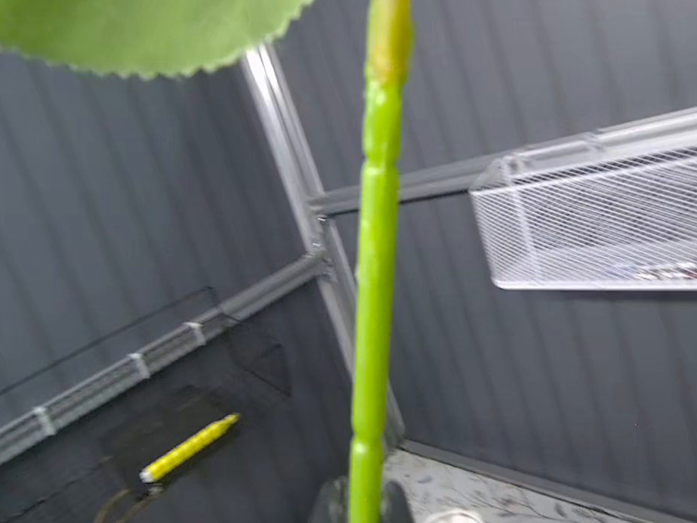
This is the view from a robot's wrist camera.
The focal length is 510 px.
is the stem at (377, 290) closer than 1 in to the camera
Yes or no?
No.

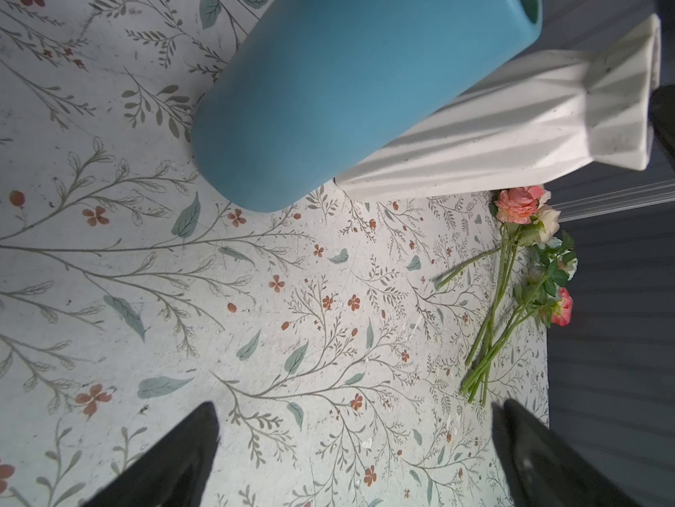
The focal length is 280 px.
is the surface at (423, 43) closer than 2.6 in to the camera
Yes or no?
No.

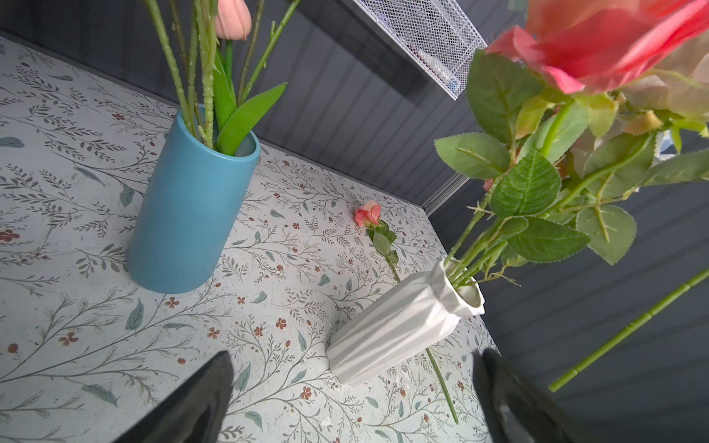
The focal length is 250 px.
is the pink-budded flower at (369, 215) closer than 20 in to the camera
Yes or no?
No.

